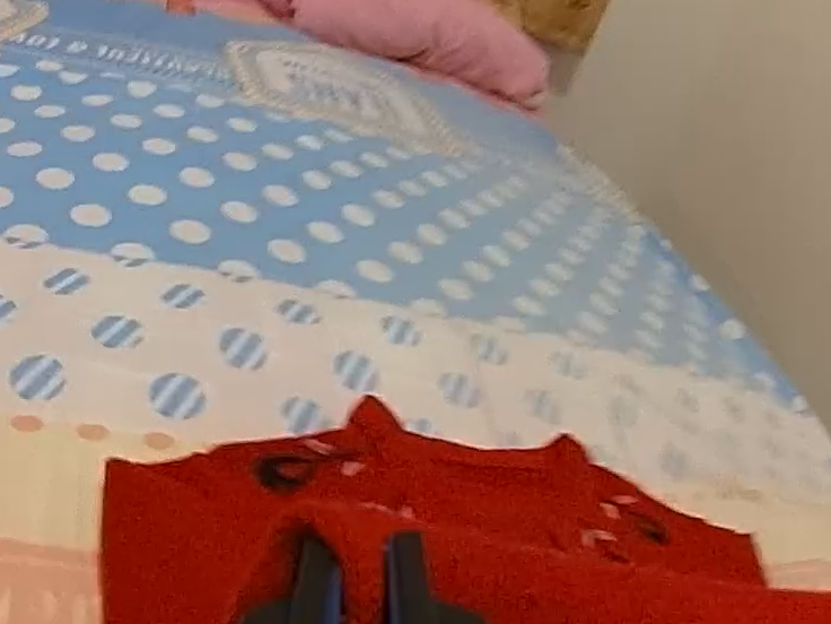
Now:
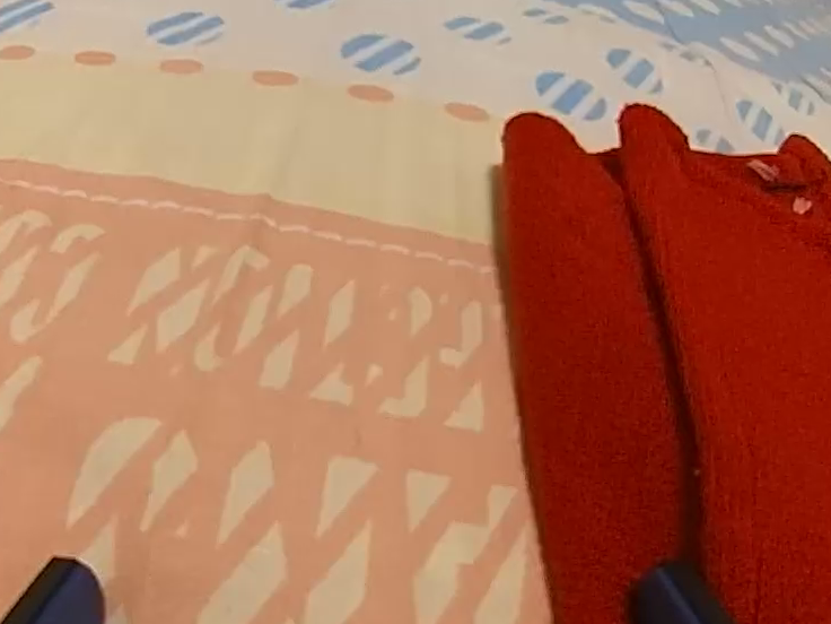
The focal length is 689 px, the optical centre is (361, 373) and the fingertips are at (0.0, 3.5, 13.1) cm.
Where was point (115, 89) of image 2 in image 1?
out of view
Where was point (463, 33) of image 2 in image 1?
[104, 340]
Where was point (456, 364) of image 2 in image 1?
out of view
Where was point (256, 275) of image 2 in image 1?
out of view
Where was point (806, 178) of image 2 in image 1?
[365, 440]
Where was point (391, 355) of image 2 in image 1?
out of view
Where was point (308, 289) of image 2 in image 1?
out of view
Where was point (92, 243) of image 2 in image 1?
out of view
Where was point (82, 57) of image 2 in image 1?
out of view
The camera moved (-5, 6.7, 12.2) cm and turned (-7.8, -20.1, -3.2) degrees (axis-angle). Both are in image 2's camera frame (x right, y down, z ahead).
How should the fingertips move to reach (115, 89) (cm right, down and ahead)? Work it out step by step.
In image 1: out of view, so can't triangulate
Estimated depth ≈ 19.9 cm
Right of the camera ≈ -7.9 cm
Down from the camera ≈ -9.1 cm
From the fingertips = (right, down, depth) − fingertips = (-7.9, -9.1, 19.9) − (0.0, 3.5, 13.1) = (-7.9, -12.6, 6.8) cm
Between the fingers? no
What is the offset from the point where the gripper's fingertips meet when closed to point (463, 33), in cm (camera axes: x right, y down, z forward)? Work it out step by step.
In image 1: (104, 340)
Lens distortion: too large to triangulate
Estimated depth ≈ 26.1 cm
Right of the camera ≈ 4.3 cm
Down from the camera ≈ -14.2 cm
From the fingertips = (right, down, depth) − fingertips = (4.3, -14.2, 26.1) − (0.0, 3.5, 13.1) = (4.3, -17.7, 13.0) cm
Between the fingers? no
